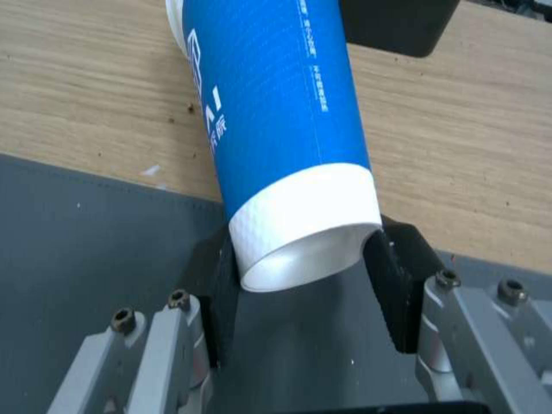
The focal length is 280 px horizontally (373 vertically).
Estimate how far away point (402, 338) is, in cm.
9.0
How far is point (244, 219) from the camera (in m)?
0.099
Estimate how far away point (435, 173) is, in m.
0.193
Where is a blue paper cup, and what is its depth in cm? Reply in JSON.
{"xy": [269, 59], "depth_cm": 9.5}
